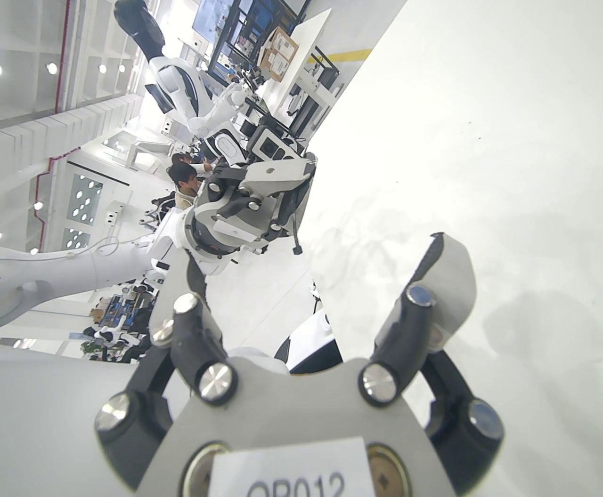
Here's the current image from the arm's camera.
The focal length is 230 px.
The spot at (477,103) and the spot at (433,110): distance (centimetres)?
Around 5.2 centimetres.

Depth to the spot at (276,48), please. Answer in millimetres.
Around 1283 millimetres.

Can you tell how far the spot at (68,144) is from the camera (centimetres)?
Around 392.5 centimetres.

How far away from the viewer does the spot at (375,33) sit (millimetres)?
Around 1778 millimetres.

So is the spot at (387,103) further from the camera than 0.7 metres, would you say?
Nope.

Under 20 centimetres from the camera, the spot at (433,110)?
Nope.

